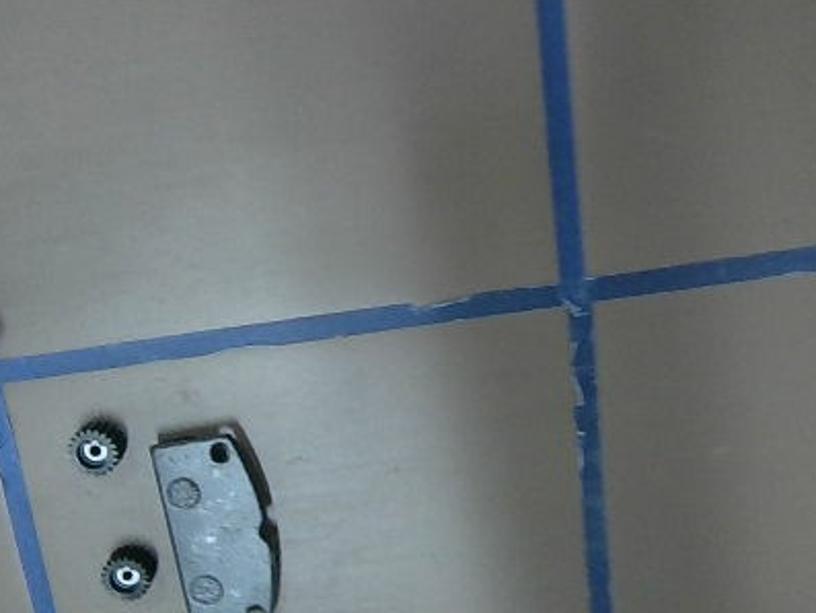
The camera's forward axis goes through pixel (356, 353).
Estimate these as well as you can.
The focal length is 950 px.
<question>where is the small toothed bearing gear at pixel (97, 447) relative to the camera? answer as x, y, z in cm, using x right, y forward, z up.</question>
<answer>(-10.6, 39.0, -3.8)</answer>
